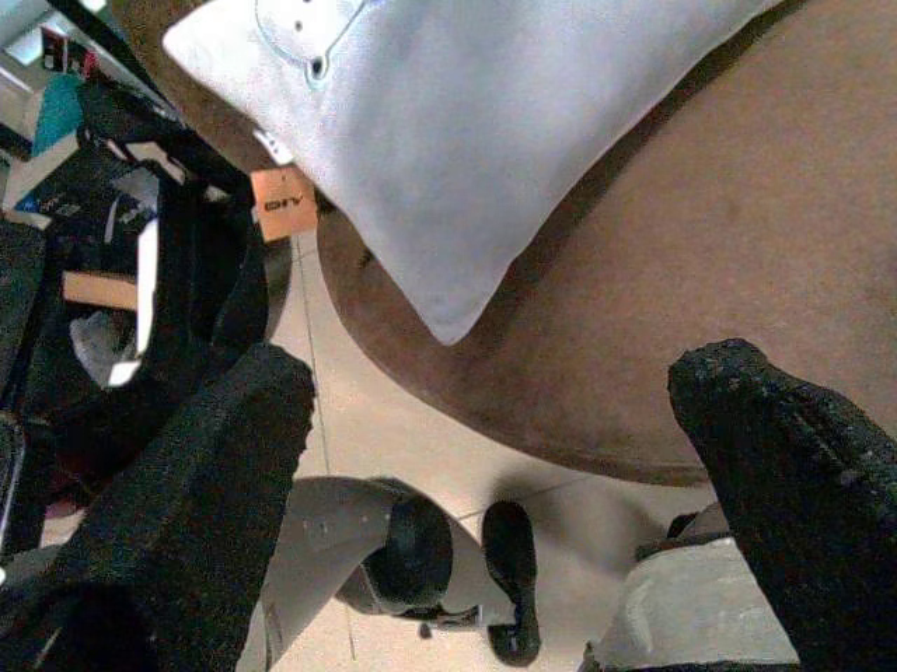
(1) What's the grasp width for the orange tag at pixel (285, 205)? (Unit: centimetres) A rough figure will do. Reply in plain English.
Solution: 4 cm or so.
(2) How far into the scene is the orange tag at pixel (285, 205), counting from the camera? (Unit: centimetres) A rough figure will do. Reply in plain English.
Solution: It's roughly 41 cm from the lens.
